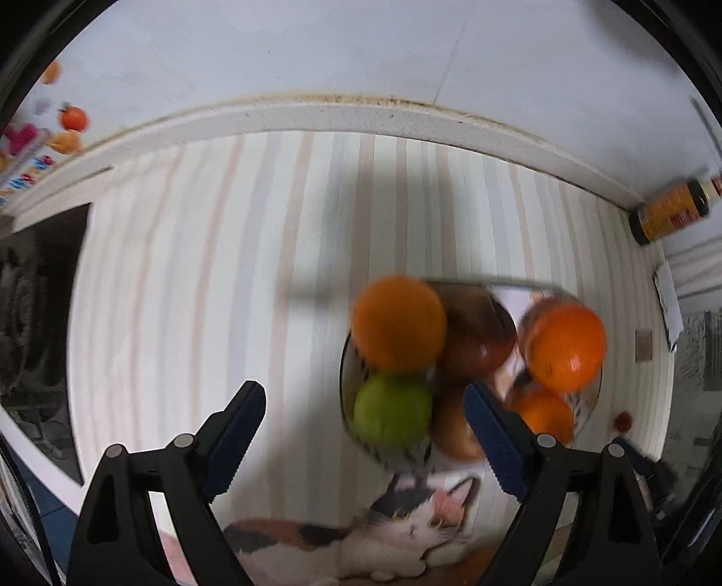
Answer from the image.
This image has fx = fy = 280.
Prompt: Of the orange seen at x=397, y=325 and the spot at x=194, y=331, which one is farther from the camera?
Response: The spot at x=194, y=331.

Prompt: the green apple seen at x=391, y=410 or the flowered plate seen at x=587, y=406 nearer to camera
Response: The green apple.

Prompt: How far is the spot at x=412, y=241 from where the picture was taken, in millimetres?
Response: 250mm.

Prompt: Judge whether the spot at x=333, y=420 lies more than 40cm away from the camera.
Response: No.

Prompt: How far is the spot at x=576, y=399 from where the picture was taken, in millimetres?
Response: 222mm.

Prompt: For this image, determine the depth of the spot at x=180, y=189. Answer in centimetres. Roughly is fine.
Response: 24cm.

